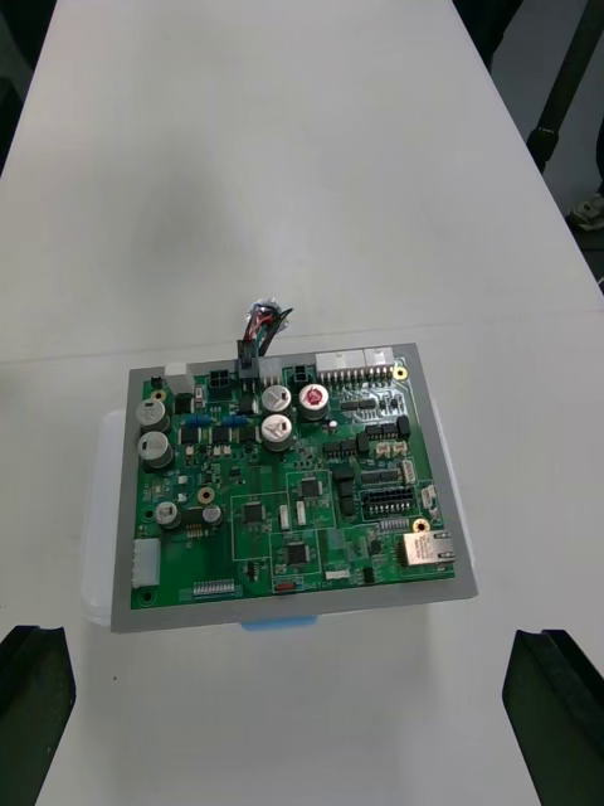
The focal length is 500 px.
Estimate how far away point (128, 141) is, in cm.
69.1
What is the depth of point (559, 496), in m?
0.42
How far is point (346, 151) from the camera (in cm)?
66.5
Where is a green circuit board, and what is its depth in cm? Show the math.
Pixel: (349, 494)
Endpoints: (138, 494), (430, 465)
Size in pixels = sqrt((430 - 138)^2 + (494 - 465)^2) = 293 px
True size: about 17.0 cm
Distance = focal length * true size / size in pixels = 500 * 17.0 / 293 = 29.0 cm
